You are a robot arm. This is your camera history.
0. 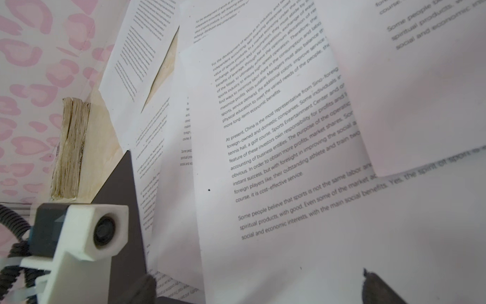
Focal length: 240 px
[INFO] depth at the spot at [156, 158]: 297 millimetres
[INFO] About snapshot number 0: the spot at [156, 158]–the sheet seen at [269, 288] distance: 199 millimetres
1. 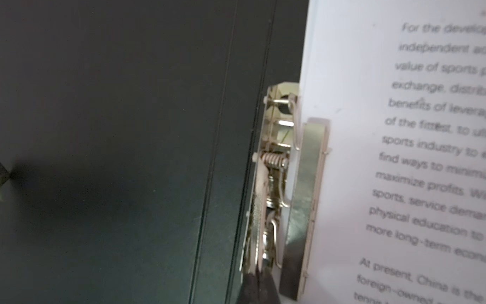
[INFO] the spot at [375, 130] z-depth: 85 millimetres
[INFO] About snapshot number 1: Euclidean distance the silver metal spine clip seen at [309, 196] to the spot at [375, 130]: 34 millimetres
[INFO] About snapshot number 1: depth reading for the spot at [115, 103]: 138 millimetres
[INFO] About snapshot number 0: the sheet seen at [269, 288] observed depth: 160 millimetres
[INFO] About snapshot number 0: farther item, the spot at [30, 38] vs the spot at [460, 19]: The spot at [30, 38]
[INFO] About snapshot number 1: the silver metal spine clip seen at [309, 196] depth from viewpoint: 94 millimetres
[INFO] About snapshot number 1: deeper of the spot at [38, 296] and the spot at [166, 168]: The spot at [38, 296]
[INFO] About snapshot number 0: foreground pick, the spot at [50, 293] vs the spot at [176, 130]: The spot at [50, 293]
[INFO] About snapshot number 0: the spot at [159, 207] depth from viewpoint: 273 millimetres
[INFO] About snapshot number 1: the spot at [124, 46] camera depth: 136 millimetres
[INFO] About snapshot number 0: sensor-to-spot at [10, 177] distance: 724 millimetres
